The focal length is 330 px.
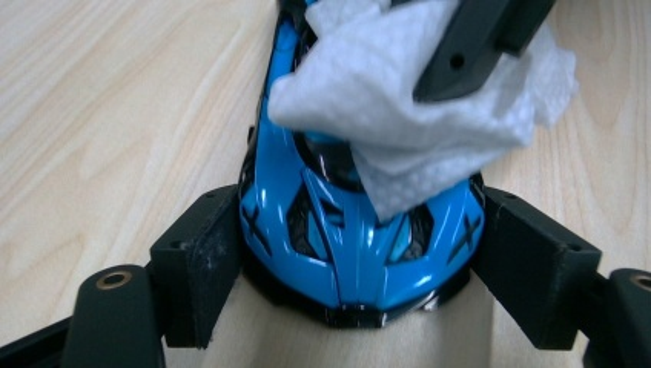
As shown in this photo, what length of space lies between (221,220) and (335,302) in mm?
31

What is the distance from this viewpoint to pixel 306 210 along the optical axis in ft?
0.254

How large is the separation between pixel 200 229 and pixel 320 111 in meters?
0.034

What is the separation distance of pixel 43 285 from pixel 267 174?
8.2 centimetres

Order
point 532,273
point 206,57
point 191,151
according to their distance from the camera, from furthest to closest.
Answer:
1. point 206,57
2. point 191,151
3. point 532,273

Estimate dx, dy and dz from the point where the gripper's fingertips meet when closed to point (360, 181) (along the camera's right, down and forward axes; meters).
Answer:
(-0.002, -0.007, -0.035)

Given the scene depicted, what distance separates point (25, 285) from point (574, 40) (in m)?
0.232

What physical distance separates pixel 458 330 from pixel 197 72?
0.452ft

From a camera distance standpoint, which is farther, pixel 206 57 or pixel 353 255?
pixel 206 57

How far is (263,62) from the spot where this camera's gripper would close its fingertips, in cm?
7.8

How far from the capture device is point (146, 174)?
11.9cm

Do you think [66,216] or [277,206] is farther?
[66,216]

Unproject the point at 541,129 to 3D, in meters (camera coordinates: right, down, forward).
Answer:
(0.084, -0.021, 0.127)

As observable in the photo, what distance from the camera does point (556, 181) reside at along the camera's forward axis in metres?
0.116

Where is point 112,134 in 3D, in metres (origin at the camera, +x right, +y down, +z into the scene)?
(-0.082, -0.019, 0.128)

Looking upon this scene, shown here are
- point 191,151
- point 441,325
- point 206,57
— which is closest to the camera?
point 441,325

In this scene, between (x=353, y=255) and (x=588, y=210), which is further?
(x=588, y=210)

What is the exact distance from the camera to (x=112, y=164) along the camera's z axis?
12.1 centimetres

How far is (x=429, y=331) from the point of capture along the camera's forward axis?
0.094 m

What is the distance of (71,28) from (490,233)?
198 mm

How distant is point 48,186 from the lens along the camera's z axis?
0.117 meters

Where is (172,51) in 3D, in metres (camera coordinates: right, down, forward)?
(-0.068, -0.060, 0.149)

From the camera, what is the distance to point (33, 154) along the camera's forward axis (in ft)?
0.407

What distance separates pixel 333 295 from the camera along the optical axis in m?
0.071

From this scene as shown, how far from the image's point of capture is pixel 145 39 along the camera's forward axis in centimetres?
15.3

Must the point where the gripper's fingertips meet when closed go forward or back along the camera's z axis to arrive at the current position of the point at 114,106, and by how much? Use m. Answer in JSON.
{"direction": "forward", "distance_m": 0.022}

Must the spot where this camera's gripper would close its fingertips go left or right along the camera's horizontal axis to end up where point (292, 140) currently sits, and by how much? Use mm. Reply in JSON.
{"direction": "left", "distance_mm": 19}
